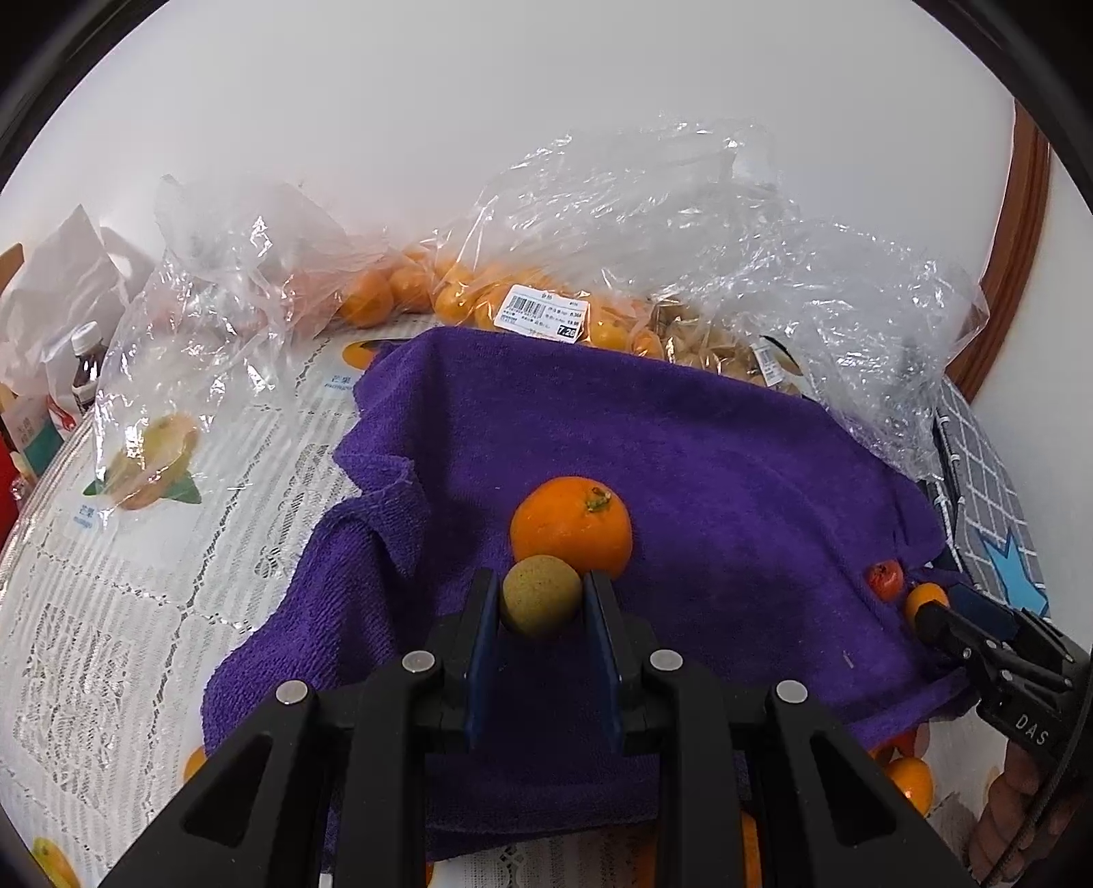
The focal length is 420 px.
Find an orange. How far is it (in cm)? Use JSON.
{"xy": [571, 519], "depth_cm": 13.2}
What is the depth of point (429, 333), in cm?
20.1
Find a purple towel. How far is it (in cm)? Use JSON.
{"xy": [760, 516], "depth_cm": 20.0}
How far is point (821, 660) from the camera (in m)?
0.14
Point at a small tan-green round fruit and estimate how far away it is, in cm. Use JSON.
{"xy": [540, 590], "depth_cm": 10.7}
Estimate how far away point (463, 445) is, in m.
0.19
